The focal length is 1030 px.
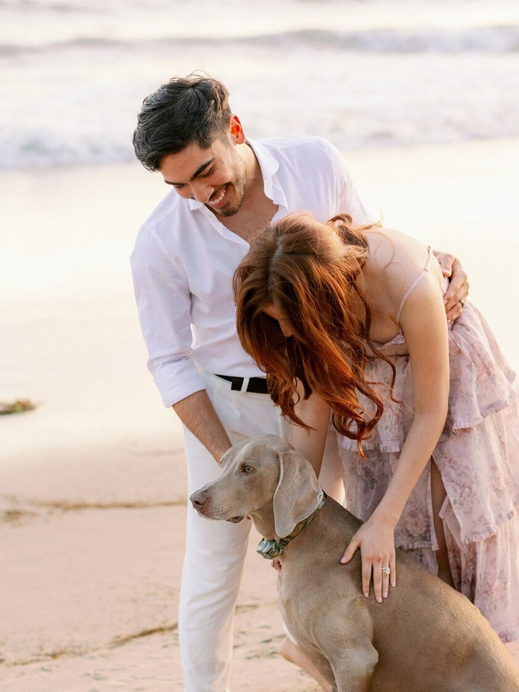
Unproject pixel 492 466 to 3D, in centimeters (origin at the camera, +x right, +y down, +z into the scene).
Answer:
(80, 41, 353)

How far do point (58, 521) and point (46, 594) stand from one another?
2.28 feet

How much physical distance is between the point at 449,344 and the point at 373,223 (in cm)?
53

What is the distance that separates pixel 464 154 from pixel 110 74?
718cm

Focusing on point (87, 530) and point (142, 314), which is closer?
point (142, 314)

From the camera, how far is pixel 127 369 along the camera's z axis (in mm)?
7510

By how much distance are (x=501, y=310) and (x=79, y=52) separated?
13219 mm

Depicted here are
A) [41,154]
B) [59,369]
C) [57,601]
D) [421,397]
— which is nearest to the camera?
[421,397]

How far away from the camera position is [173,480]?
6.12m

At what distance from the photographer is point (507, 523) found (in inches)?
142

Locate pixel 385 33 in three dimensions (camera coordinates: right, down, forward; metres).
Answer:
(2.64, -6.53, 22.06)

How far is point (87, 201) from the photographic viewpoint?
11.1 m

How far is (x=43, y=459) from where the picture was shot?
248 inches

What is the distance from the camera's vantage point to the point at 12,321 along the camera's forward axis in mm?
8078

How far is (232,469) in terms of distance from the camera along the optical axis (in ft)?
11.1

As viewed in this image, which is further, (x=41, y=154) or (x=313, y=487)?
(x=41, y=154)

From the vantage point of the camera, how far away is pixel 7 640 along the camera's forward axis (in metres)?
4.72

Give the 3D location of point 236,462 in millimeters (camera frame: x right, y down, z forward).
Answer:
(-74, 383, 3382)

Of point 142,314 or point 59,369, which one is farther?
point 59,369

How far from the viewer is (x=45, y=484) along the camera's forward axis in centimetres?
606

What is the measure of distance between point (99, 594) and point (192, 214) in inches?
91.8

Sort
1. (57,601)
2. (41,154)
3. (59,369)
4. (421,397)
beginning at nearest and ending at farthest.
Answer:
(421,397)
(57,601)
(59,369)
(41,154)

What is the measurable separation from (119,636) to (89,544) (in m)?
0.81
